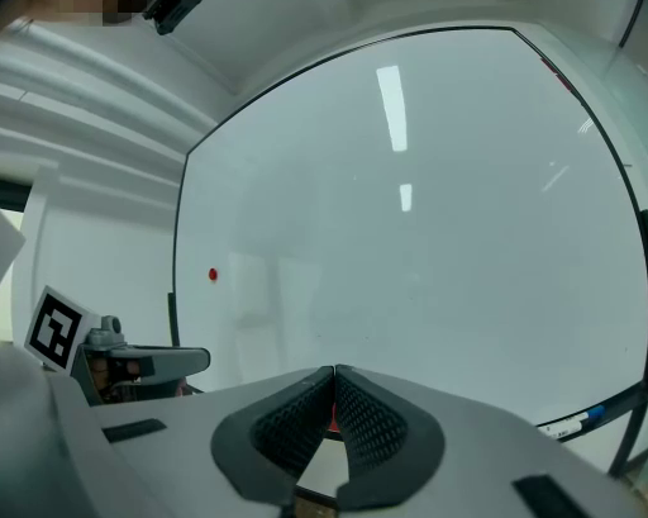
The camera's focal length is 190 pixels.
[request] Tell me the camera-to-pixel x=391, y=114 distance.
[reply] ~29.9 cm
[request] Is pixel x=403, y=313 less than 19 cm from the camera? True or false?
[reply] False
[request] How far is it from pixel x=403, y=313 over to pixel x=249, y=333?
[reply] ~31.3 cm
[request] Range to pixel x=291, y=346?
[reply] ~33.3 cm
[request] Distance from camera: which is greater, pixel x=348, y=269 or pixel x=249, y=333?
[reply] Pixel x=249, y=333
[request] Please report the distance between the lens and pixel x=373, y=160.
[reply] ~30.5 cm
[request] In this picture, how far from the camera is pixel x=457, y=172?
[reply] ~24.2 cm
